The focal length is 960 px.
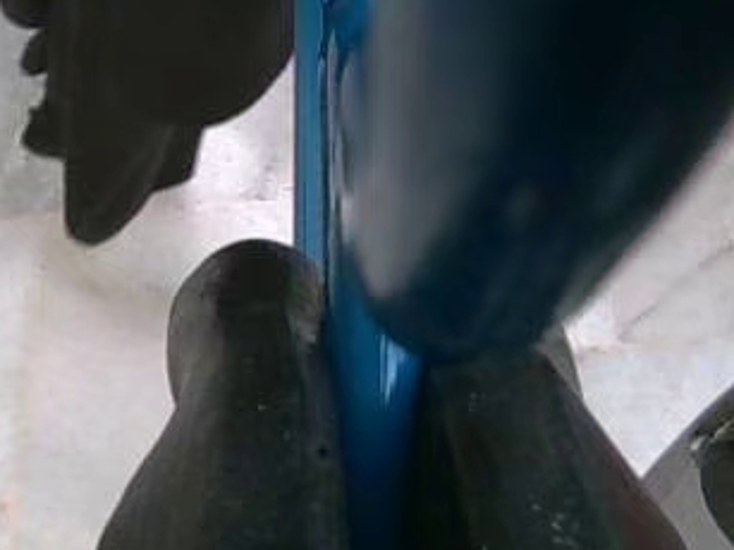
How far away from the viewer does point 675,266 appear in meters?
0.914

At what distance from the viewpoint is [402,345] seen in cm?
8.1

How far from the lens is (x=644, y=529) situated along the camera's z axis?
72 millimetres

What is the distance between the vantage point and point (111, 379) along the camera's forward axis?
76.4 cm

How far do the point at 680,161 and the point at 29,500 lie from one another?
2.425ft

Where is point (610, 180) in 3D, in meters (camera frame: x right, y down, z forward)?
(0.018, -0.007, 0.074)

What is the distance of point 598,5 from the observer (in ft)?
0.204

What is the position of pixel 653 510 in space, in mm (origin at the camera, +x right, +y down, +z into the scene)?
(22, 18, 75)

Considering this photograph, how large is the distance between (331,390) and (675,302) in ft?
2.878

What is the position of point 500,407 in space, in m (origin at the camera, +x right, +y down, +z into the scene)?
(0.011, 0.011, 0.078)

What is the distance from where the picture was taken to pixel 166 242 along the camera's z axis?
0.797 metres

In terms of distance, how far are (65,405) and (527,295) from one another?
0.724m

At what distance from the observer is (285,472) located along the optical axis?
0.223 ft

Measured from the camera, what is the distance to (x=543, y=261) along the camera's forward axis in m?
0.081

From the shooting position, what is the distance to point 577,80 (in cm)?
6.6
